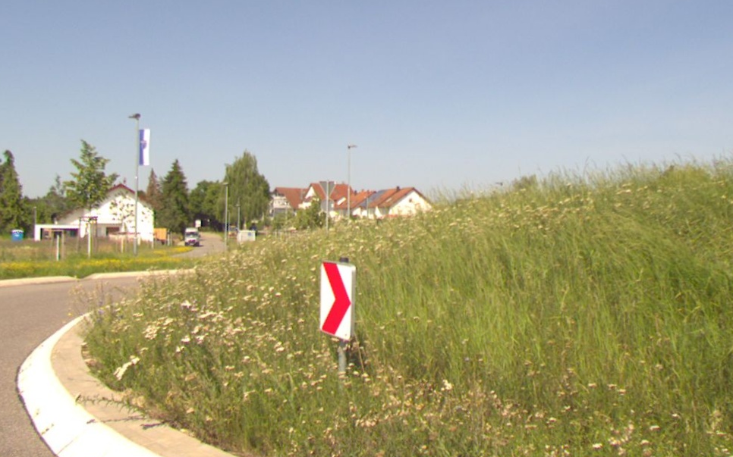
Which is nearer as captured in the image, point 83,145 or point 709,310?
point 709,310

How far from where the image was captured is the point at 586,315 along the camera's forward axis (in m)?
5.11

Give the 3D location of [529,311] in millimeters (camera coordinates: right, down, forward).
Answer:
(1095, 537, 5140)

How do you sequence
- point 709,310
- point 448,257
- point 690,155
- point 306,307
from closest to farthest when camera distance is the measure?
point 709,310 < point 448,257 < point 306,307 < point 690,155

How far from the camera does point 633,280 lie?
5.47 m

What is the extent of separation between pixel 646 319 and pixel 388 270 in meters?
2.99

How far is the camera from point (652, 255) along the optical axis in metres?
5.90

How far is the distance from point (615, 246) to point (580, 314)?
32.2 inches

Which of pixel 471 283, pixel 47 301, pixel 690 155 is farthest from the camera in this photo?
pixel 47 301

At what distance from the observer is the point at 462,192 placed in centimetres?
1075

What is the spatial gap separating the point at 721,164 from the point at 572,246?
192 inches

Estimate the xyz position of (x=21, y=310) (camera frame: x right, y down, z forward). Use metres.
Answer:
(-6.83, 1.57, 14.95)

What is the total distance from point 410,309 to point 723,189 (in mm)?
4219

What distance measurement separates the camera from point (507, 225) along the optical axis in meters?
7.91

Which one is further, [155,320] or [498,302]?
[155,320]

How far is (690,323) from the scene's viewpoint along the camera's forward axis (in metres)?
4.65

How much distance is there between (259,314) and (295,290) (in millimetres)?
1088

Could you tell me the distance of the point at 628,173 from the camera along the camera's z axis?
10.9m

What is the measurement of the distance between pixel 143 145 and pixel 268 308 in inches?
1013

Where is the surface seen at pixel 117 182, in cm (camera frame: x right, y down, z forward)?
(-963, -174, 2911)

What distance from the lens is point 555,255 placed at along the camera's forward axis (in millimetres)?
6027

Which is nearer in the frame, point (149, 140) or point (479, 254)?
point (479, 254)

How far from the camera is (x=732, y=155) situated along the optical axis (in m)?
9.14
